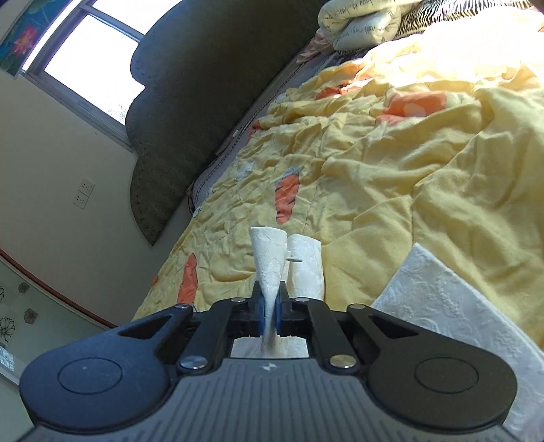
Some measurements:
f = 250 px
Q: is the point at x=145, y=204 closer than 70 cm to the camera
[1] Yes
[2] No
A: [2]
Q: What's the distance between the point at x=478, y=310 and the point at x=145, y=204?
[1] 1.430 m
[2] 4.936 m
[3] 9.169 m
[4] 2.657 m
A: [1]
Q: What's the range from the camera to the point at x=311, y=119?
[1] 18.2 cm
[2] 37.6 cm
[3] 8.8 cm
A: [2]
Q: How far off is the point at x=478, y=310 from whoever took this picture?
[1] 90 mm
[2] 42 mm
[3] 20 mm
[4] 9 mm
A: [1]
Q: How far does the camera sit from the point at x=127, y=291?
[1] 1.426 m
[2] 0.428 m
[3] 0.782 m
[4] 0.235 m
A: [1]
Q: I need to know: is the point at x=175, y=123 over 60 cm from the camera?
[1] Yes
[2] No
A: [1]
